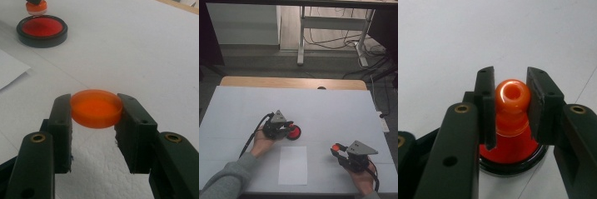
the point at (97,70) vs the point at (9,142) closest: the point at (9,142)
depth reading for the point at (98,132): 15.5cm
the point at (98,146) observed depth: 14.6cm
the point at (98,132) / the point at (97,70) distance: 8.2cm
